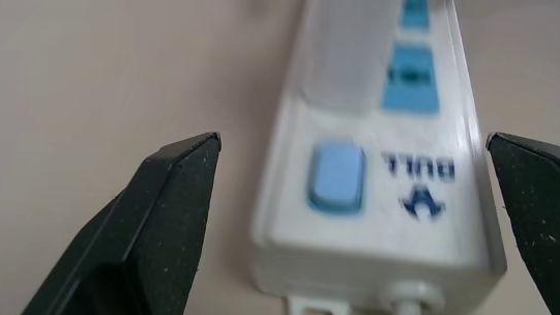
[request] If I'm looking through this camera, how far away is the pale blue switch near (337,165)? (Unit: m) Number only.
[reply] 0.098
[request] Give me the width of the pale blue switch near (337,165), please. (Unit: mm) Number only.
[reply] 13
